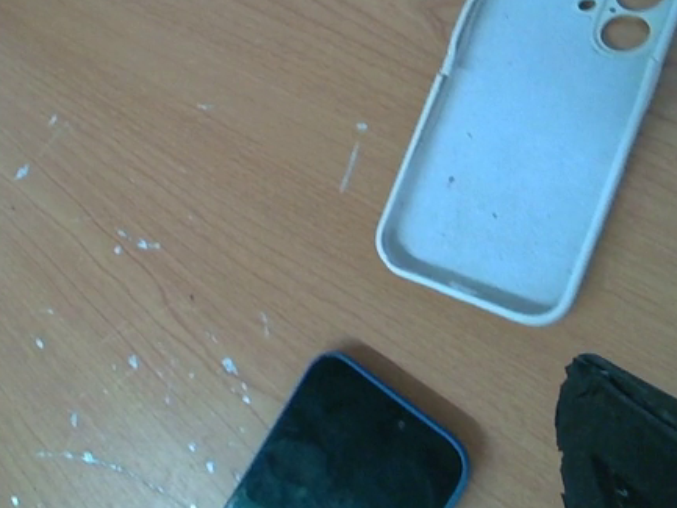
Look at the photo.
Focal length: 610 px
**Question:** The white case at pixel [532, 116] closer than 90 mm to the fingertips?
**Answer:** No.

